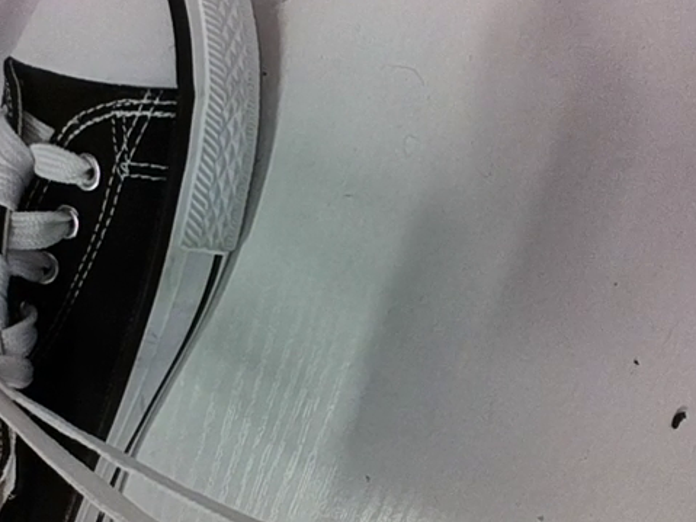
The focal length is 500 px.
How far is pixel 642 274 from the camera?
10.4 centimetres

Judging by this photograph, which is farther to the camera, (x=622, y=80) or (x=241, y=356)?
(x=241, y=356)

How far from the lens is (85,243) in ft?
0.386

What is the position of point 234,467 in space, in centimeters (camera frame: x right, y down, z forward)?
(-3.2, 6.0, 13.4)

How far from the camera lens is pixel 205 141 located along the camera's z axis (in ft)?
0.368

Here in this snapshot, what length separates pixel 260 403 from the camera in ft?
0.432

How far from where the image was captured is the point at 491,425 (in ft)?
0.372

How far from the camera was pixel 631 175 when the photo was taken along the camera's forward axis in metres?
0.105

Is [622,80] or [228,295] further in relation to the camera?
[228,295]

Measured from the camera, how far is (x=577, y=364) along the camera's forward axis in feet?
0.354

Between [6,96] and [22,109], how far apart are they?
0.010m

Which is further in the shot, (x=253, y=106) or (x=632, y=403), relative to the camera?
(x=253, y=106)

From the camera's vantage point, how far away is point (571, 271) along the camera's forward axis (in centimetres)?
10.9

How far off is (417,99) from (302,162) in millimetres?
34

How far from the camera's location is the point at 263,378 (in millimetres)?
132

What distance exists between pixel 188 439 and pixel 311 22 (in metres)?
0.128

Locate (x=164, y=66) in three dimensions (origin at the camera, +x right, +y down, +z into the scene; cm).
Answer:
(-4.2, -4.7, 10.7)

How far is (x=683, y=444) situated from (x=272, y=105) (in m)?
0.139

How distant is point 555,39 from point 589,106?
0.019 m

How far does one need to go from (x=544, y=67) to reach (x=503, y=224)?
4.1 cm

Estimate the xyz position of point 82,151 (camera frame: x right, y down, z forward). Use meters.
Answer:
(-0.065, -0.028, 0.110)
